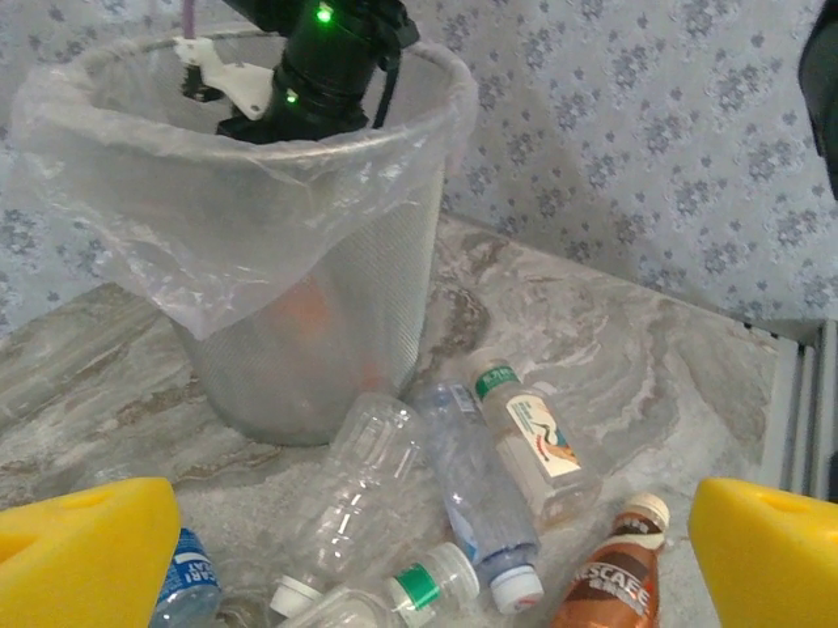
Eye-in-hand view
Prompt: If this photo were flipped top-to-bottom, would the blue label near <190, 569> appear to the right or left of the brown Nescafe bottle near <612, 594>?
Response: left

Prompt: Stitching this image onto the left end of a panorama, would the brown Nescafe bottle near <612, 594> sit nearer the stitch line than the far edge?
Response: yes

